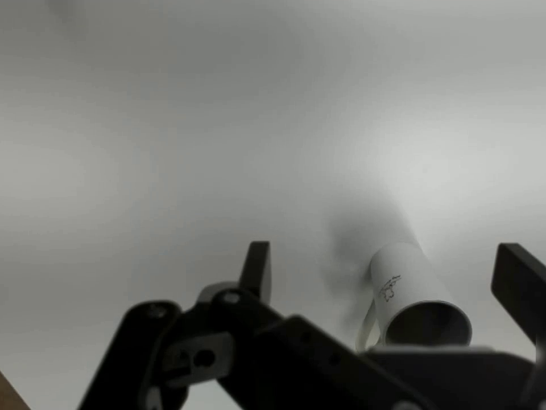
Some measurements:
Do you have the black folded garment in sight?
Nope
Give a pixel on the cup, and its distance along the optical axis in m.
column 409, row 277, 0.405 m
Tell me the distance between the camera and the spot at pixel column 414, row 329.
0.417 m
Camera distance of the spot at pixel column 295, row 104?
0.430 m
